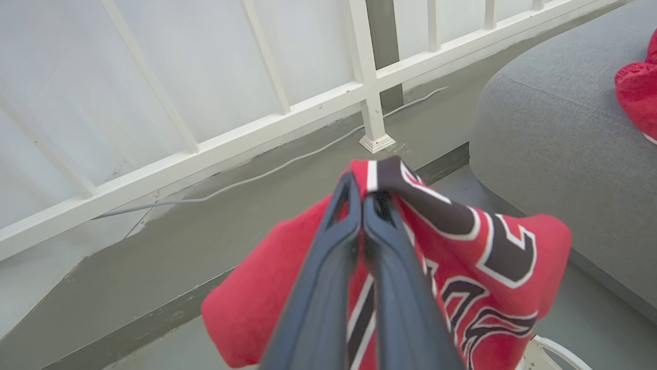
The distance from the camera to the white railing at pixel (x=362, y=83) is 68.8cm.
The distance between the lens and the surface at (x=439, y=52) is 73.0cm.
The range from the camera to the surface at (x=126, y=285) is 65.6cm.
The z-distance from the camera to the surface at (x=273, y=148) is 91.8cm.
Taking depth into account, the surface at (x=595, y=52) and the surface at (x=181, y=210) are 87.8cm apart.
The photo places the surface at (x=181, y=210) at a depth of 79.4cm.
